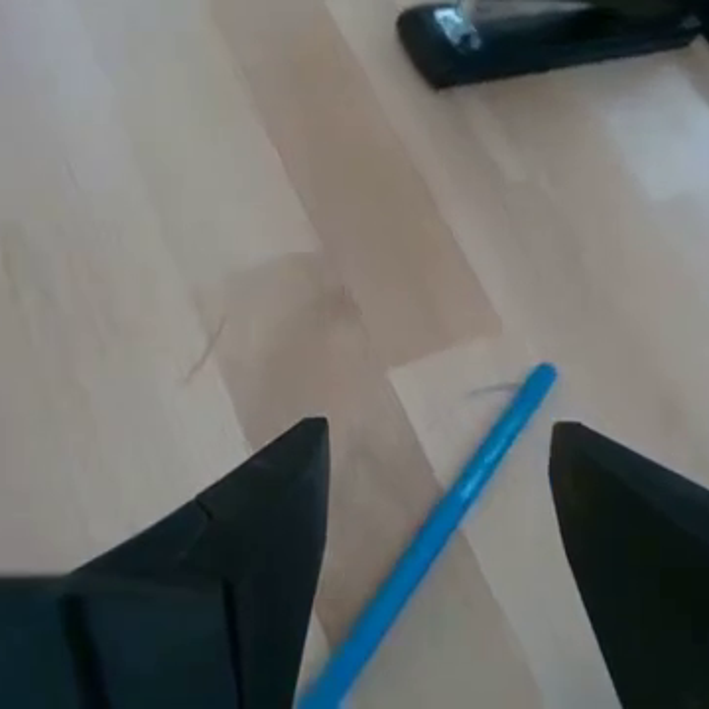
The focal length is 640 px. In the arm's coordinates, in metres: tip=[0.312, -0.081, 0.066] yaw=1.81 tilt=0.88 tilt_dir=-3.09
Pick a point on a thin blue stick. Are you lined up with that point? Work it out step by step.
Thin blue stick: pixel (343, 668)
Spot straight below the gripper: (355, 546)
Offset right in the picture ≈ -0.002 m
Offset up in the picture ≈ -0.029 m
Picture right, in the arm's axes = (cos(yaw), sin(yaw)) = (cos(1.81), sin(1.81)) = (-0.237, 0.972)
Picture up, in the arm's axes = (-sin(yaw), cos(yaw)) = (-0.972, -0.237)
Move = offset right × picture right + offset up × picture up = -0.002 × (-0.237, 0.972) + (-0.029) × (-0.972, -0.237) = (0.029, 0.005) m
Target = tip + move = (0.312, -0.081) + (0.029, 0.005) = (0.341, -0.076) m
Distance to move = √(0.029² + 0.005²) = 0.029 m
Lined up (within 0.02 m)? 0.029 ≥ 0.02, so no
